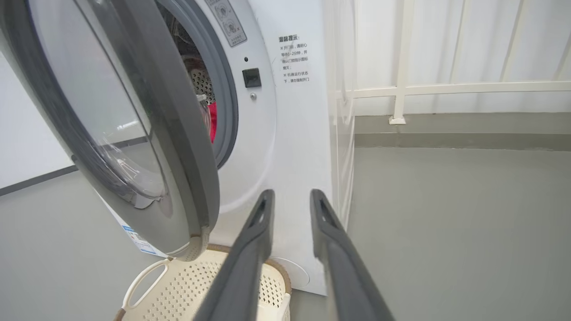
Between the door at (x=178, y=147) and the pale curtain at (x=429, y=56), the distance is 1.084 m.
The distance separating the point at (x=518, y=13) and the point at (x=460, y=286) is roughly 0.968 m.
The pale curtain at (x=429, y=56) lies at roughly 0.878 m from the camera.
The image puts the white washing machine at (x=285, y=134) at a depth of 0.272 m.
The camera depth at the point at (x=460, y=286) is 0.424 m.
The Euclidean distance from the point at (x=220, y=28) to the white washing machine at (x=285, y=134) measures 0.144 m.
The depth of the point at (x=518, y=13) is 0.711 m.
